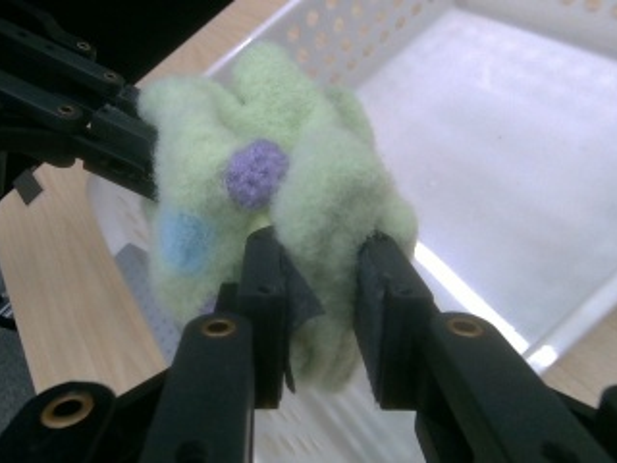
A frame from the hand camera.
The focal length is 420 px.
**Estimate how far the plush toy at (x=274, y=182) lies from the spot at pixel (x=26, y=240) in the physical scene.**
It comes to 34.8 cm.

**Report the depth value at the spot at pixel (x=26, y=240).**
The depth is 34.4 cm.

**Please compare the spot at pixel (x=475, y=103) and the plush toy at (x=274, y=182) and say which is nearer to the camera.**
The plush toy at (x=274, y=182) is nearer.

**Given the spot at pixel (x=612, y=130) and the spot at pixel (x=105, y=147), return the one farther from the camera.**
The spot at pixel (x=612, y=130), it's more distant.

